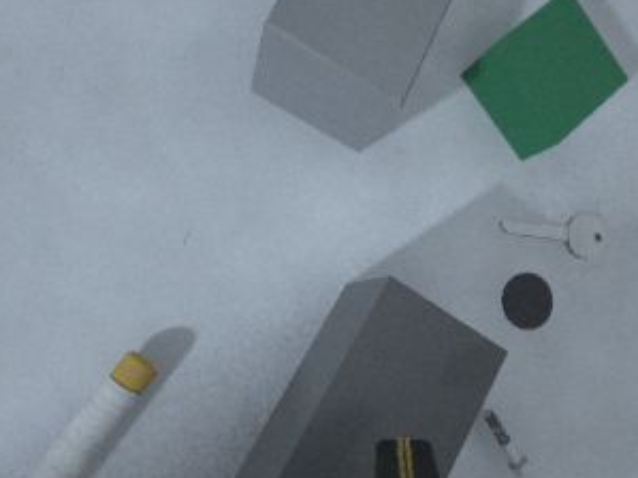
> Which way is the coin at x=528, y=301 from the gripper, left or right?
Right
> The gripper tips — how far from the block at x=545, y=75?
15.3 centimetres
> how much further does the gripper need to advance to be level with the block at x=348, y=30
8.5 centimetres
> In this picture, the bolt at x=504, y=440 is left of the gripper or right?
Right
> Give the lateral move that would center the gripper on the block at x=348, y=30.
1.4 centimetres to the left
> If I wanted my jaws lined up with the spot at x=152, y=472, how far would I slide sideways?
7.9 centimetres to the left
